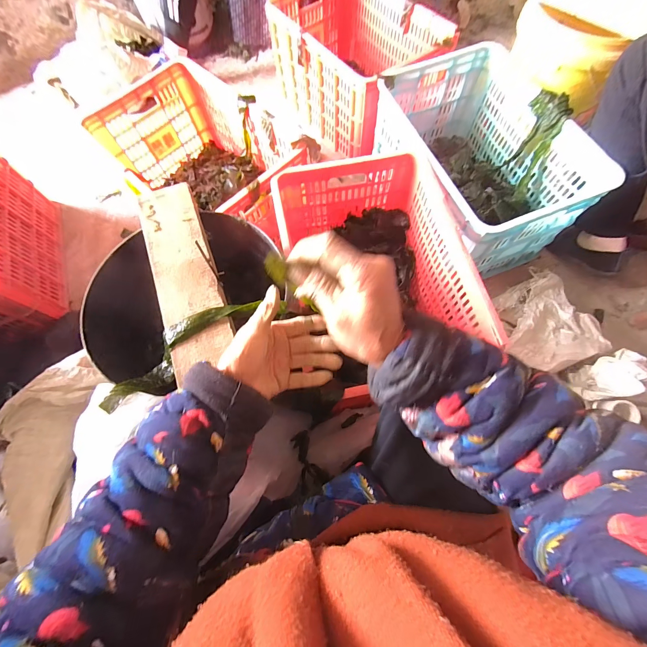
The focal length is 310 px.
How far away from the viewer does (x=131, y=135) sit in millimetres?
874

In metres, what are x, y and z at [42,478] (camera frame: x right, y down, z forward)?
(-0.456, 0.251, 0.495)

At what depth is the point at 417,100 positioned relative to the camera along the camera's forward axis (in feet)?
2.91

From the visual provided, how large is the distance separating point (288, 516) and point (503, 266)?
888 millimetres

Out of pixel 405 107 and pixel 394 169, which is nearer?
pixel 394 169

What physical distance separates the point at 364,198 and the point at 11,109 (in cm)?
154.1

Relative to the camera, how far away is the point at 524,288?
0.84m

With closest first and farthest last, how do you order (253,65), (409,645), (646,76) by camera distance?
(409,645) → (646,76) → (253,65)

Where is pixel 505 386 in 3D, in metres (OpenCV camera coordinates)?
(0.141, 0.049, 0.236)

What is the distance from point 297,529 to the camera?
0.33 meters

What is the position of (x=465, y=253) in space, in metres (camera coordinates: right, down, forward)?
(0.277, -0.137, 0.595)

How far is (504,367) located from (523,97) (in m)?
0.91

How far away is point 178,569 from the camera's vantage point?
0.764 feet

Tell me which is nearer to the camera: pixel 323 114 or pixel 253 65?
pixel 323 114

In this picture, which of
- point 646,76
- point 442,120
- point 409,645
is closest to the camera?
point 409,645

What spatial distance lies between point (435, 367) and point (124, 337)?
1.775ft

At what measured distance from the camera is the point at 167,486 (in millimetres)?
234

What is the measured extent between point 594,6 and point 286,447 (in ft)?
3.99

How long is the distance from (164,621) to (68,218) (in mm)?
1196

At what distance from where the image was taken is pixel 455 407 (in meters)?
0.24

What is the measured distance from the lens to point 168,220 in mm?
486

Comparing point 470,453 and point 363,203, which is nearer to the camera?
point 470,453

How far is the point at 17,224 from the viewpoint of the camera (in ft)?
2.76
